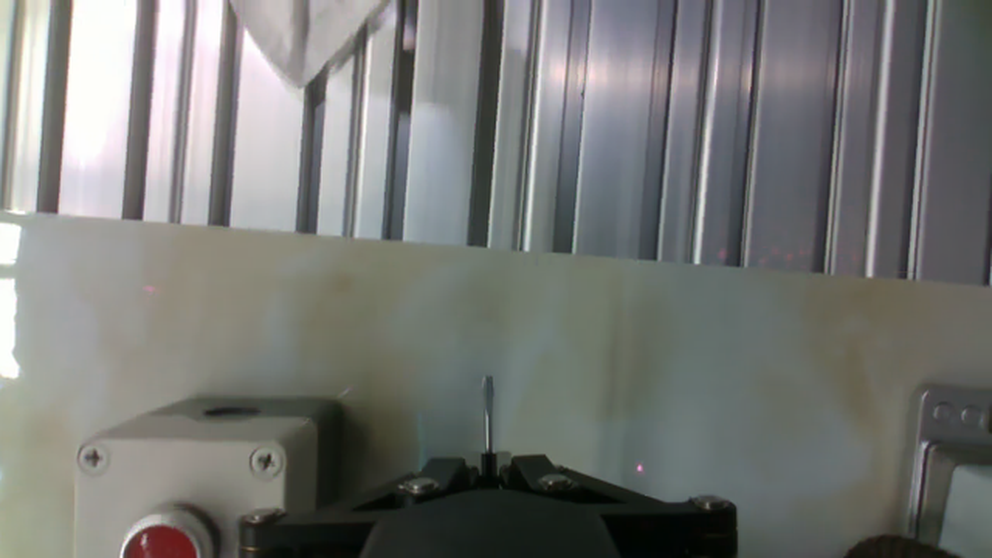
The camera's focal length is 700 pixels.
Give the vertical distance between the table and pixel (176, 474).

3.2 inches

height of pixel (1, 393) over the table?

0.0 inches

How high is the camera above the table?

12.7 inches

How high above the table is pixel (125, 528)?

3.2 inches

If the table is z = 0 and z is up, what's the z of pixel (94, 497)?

3.2 inches

